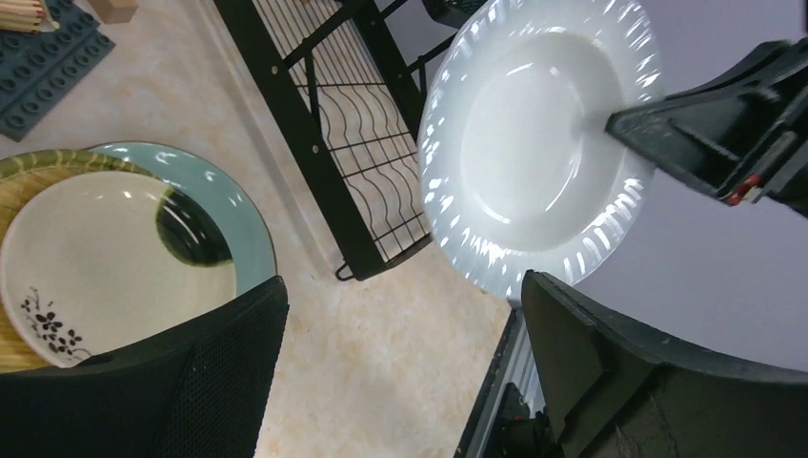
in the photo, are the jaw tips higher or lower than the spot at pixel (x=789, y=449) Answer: higher
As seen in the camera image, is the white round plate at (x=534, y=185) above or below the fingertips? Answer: above
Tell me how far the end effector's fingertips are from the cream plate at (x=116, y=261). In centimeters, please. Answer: approximately 25.4 centimeters
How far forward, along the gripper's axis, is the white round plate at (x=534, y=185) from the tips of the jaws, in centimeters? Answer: approximately 10.5 centimeters
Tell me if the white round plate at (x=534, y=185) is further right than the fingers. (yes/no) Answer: yes
